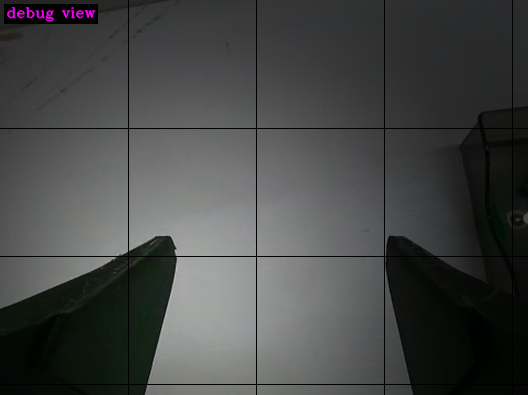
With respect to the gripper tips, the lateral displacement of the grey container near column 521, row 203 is 0.207 m right.
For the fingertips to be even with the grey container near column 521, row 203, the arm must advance 0.151 m.
